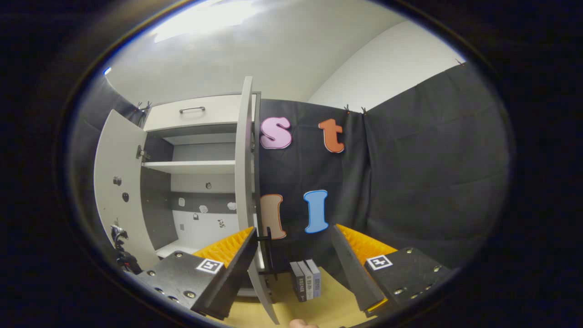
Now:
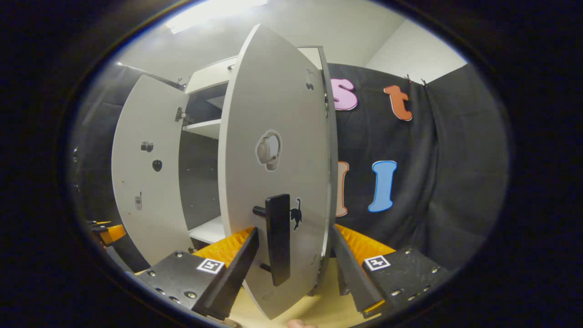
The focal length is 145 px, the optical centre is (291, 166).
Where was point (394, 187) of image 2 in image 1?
[327, 212]
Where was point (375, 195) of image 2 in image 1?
[310, 219]
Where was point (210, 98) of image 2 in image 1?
[166, 136]
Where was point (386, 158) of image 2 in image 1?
[317, 188]
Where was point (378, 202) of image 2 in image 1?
[313, 224]
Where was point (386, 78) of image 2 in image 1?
[324, 112]
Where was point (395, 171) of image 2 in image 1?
[326, 198]
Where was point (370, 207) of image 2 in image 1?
[307, 229]
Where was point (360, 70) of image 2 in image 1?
[300, 106]
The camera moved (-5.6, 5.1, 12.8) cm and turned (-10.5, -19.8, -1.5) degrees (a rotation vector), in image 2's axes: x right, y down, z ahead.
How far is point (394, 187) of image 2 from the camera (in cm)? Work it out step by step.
Same point in image 1: (327, 212)
Lens distortion: too large to triangulate
Depth by eye ≈ 63.0 cm
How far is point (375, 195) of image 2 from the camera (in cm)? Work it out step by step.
Same point in image 1: (310, 219)
Lens distortion: too large to triangulate
Depth by eye ≈ 65.3 cm
